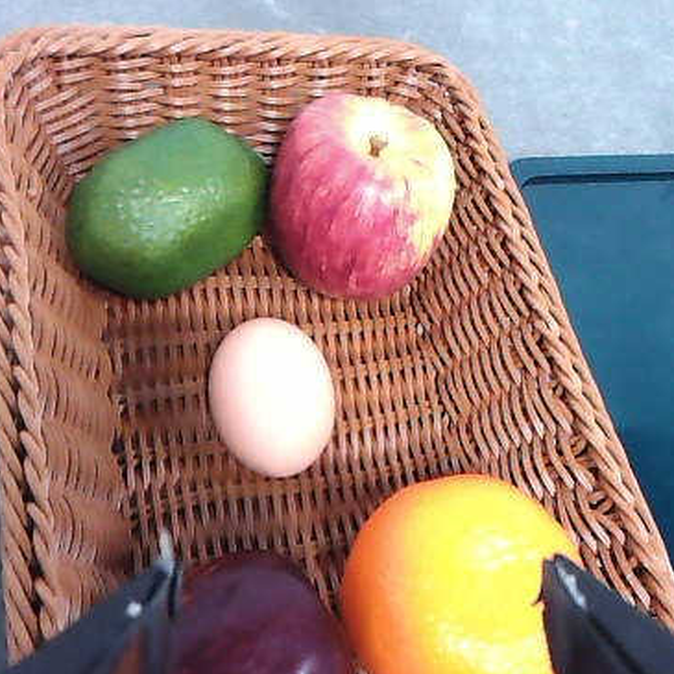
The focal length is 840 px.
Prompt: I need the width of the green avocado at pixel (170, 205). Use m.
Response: 0.053 m

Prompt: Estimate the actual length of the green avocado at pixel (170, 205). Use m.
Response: 0.078 m

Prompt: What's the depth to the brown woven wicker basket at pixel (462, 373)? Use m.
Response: 0.338 m

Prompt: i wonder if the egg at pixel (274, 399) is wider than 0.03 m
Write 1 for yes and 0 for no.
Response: 1

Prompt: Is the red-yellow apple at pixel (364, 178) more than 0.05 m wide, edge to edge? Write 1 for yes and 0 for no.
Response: 1

